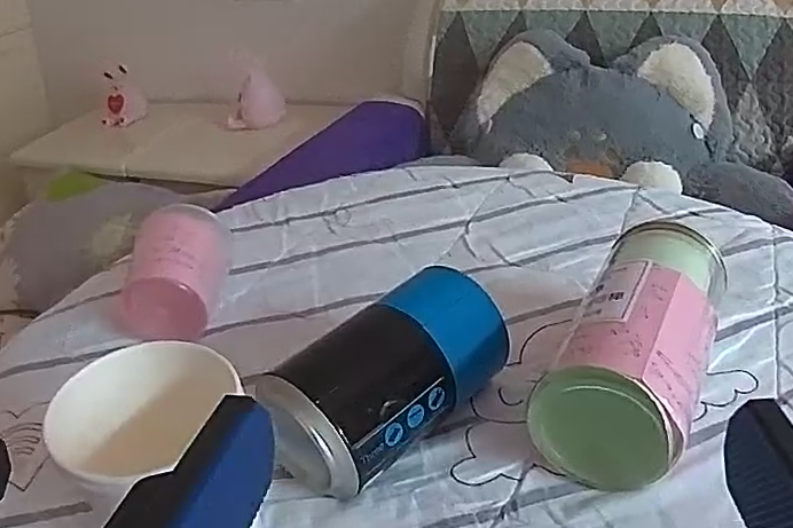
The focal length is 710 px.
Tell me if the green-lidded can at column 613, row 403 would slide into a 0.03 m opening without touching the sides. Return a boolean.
false
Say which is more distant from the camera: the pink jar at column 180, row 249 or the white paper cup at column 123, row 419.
Comparing how far the pink jar at column 180, row 249 and the white paper cup at column 123, row 419 are from the camera, the farther is the pink jar.
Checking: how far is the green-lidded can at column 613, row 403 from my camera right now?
From the viewpoint of this photo, the green-lidded can at column 613, row 403 is 0.264 m away.
